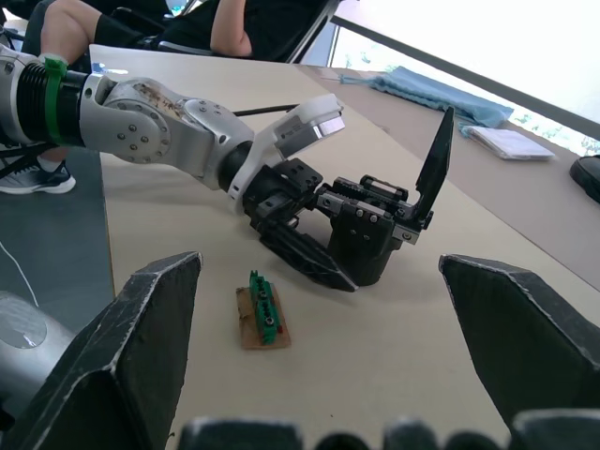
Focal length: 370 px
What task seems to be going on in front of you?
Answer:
It looks like a robotic manipulation task involving a small green part on a table, with another robot arm nearby.
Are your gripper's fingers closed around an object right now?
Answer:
No, your gripper's fingers are open with nothing held between them.
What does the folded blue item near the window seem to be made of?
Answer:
Fabric
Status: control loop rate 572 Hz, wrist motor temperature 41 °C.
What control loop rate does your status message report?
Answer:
The status message reports a control loop rate of 572 Hz.
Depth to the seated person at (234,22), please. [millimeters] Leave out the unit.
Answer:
1120
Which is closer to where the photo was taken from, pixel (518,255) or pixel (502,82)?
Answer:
pixel (518,255)
